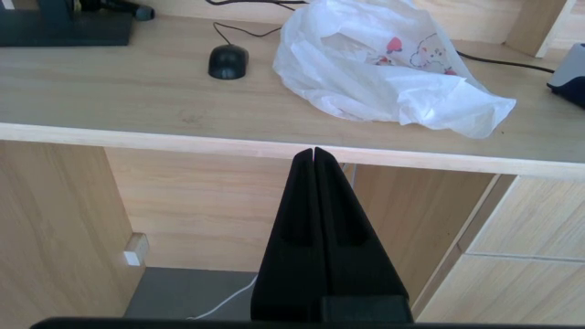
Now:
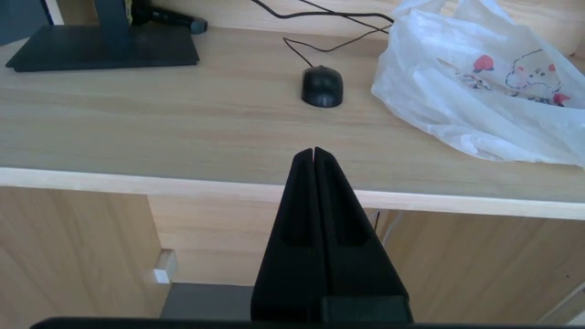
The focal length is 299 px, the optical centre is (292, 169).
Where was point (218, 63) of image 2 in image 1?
[149, 45]
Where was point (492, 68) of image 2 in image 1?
[400, 49]
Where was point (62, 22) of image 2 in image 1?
[13, 7]
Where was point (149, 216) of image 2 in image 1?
[117, 198]
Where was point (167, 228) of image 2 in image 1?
[136, 211]
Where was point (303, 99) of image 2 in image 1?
[208, 72]
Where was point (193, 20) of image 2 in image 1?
[138, 7]
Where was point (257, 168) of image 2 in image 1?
[132, 122]
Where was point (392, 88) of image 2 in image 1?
[283, 61]
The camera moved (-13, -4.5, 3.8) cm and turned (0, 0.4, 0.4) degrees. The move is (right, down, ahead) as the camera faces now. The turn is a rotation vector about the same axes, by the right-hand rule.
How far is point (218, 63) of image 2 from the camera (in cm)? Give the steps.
In image 1: (149, 45)
Lens distortion: small
With the camera's turn undone = (149, 45) rotated by (0, -0.4, -0.4) degrees = (146, 46)
Parallax in x = 146 − 218 = -72 px
Pixels from centre = 146 − 292 = -146 px
Depth = (focal length × move right − pixels from centre × move ahead) / parallax = (299 × (-13) − (-146) × 3.8) / (-72) = (-3887 − (-554.8)) / (-72) = -3332.2 / (-72) = 46.3 cm
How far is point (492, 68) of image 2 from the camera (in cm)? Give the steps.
In image 1: (400, 49)
Lens distortion: small
With the camera's turn undone = (400, 49) rotated by (0, -0.4, -0.4) degrees = (397, 49)
Parallax in x = 397 − 492 = -95 px
Pixels from centre = 397 − 292 = 105 px
Depth = (focal length × move right − pixels from centre × move ahead) / parallax = (299 × (-13) − 105 × 3.8) / (-95) = (-3887 − 399) / (-95) = -4286 / (-95) = 45.1 cm
